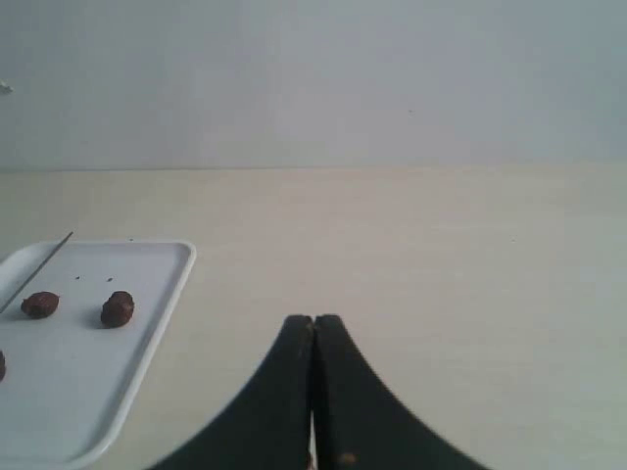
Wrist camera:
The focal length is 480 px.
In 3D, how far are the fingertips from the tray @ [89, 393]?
30.1 cm

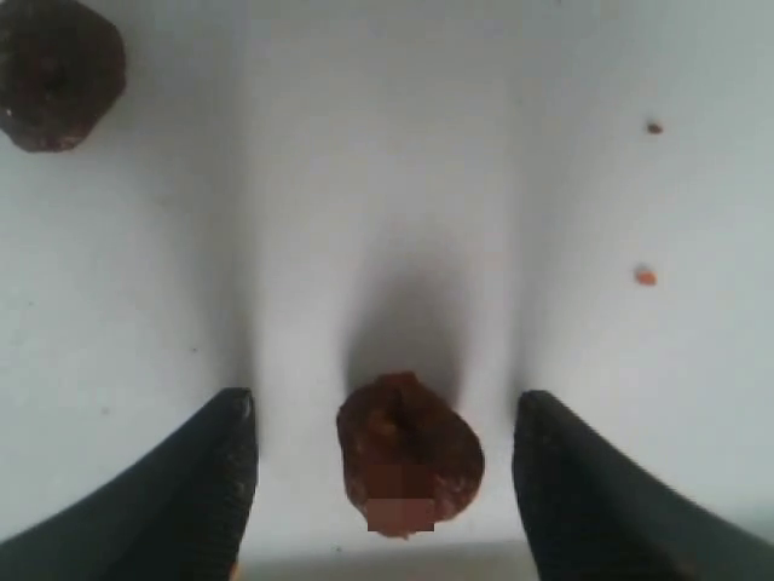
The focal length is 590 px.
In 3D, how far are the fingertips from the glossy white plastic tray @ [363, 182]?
5.1 cm

